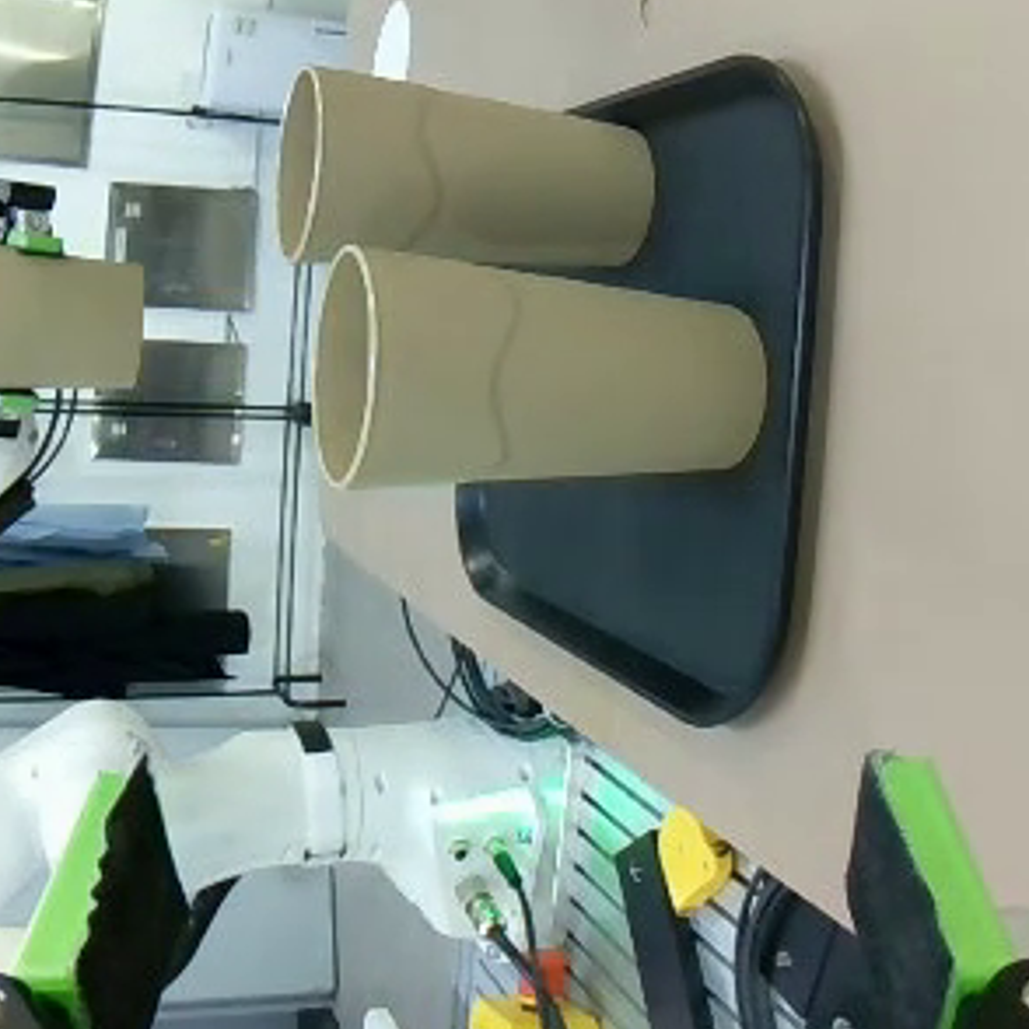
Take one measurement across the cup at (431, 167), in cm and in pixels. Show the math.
Physical size ~ 16.6 cm
Edge pixels: (282, 165), (652, 172)
Size in the image = sqrt((652 - 282)**2 + (172 - 165)**2) = 370 px
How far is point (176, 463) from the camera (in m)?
4.167
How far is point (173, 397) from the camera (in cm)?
417.5
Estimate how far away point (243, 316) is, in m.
4.233
